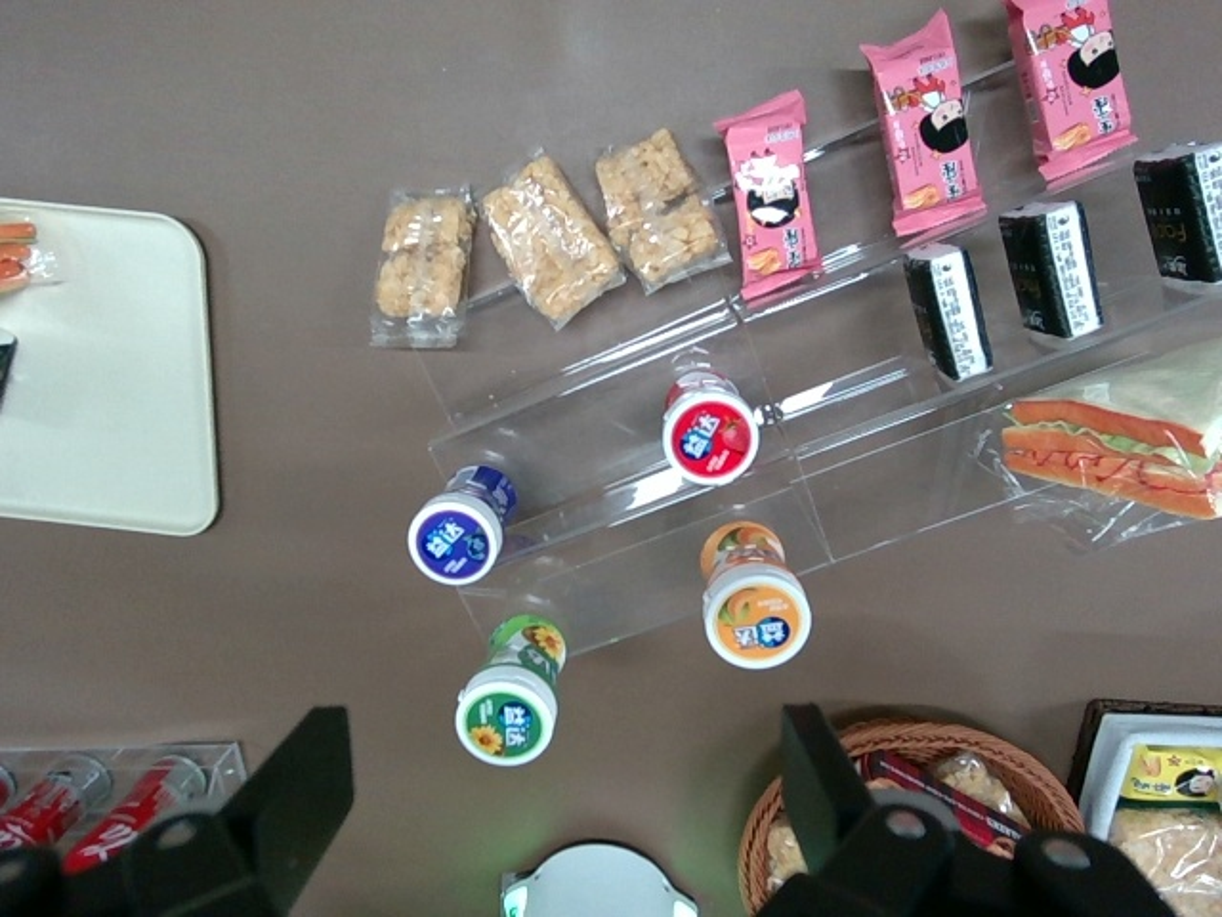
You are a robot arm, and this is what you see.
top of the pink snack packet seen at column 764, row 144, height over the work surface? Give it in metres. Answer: 0.065
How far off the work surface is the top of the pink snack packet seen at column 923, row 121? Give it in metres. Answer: 0.064
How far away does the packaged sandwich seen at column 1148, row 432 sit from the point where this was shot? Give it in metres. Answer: 0.348
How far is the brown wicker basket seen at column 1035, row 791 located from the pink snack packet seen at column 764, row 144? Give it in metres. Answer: 0.563
